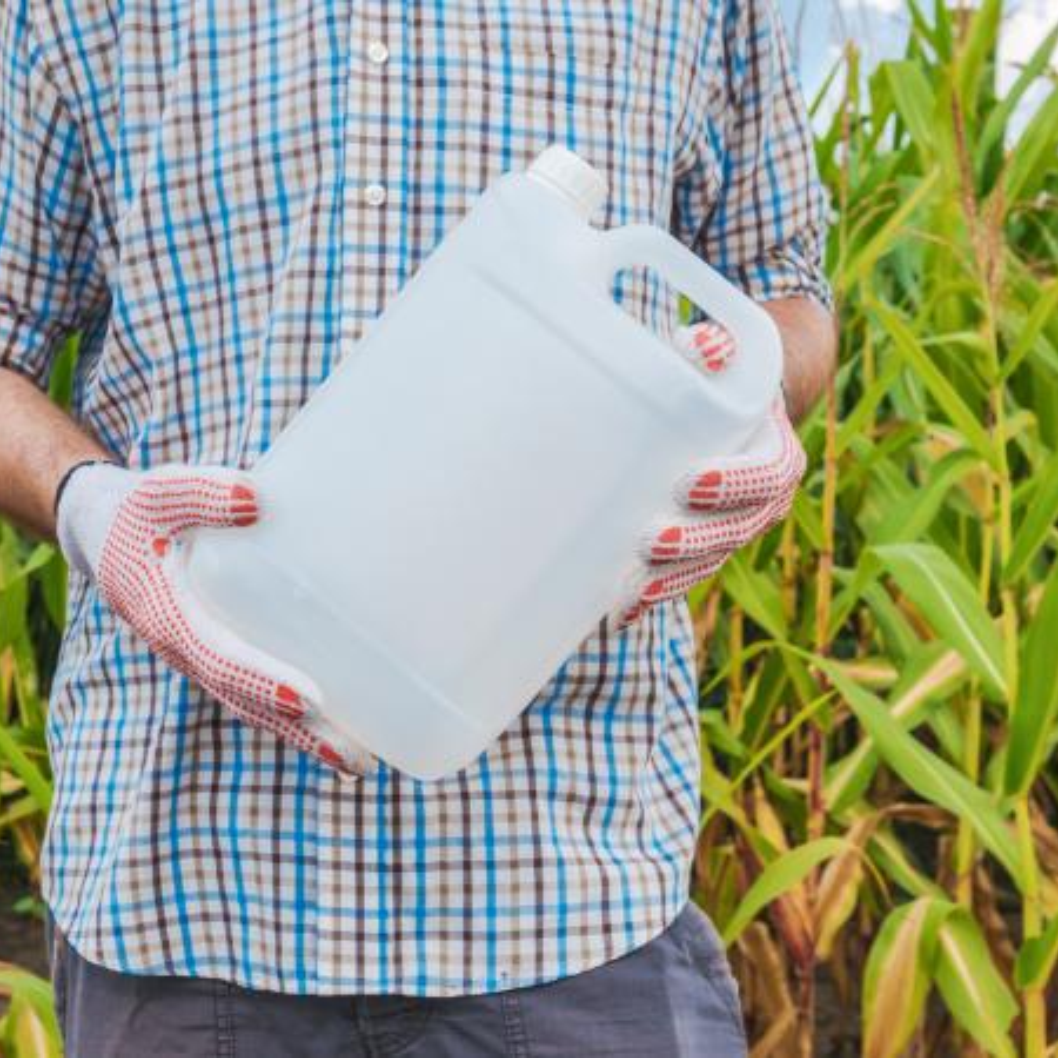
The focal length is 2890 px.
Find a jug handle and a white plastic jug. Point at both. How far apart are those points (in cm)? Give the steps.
Jug handle: at (713, 299), depth ≈ 136.8 cm
White plastic jug: at (483, 471), depth ≈ 133.5 cm
Difference across the image ≈ 13.8 cm
Depth difference = 136.8 - 133.5 = 3.3 cm
Straight-line distance = √(difference across the image² + depth difference²) = √(13.8² + 3.3²) = 14.2 cm
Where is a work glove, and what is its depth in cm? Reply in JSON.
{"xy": [165, 605], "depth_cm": 136.9}
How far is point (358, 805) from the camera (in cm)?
152.2
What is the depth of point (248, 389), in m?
1.564
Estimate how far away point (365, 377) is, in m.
1.362
